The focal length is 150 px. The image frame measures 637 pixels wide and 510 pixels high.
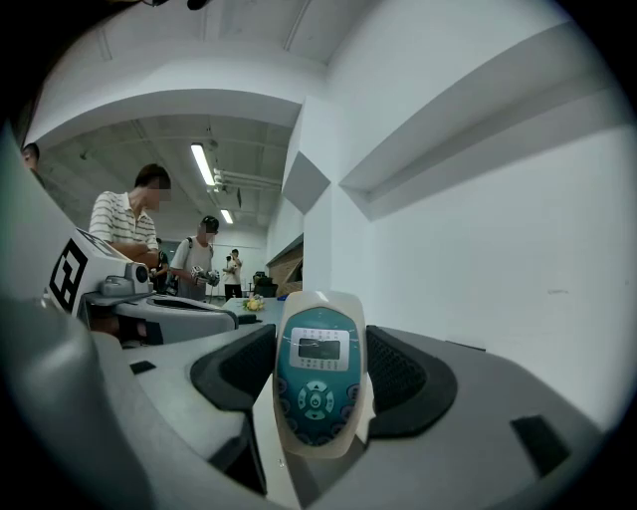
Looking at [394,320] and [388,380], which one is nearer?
[388,380]

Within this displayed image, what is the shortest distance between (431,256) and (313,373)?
461 millimetres

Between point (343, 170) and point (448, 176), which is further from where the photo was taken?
point (343, 170)

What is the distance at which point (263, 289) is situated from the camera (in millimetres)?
2569

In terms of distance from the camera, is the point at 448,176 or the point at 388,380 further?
the point at 448,176

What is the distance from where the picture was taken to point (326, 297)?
94mm

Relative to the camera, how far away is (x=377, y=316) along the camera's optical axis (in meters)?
0.564

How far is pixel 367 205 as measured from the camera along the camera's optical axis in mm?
660

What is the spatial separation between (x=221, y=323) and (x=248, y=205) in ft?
15.504

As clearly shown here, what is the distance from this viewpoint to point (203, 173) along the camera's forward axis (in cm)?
222.2

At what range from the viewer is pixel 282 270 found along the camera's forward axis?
284.1cm

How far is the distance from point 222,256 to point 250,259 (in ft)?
3.431

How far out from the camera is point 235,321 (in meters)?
0.125

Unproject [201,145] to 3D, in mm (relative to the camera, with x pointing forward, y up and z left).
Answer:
(1624, 1630, 1793)

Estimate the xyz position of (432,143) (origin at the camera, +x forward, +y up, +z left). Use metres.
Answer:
(0.337, 0.338, -0.345)

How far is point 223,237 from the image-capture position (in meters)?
4.916

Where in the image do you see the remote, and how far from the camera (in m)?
(318,385), 0.068 m

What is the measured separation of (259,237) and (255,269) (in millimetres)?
1173
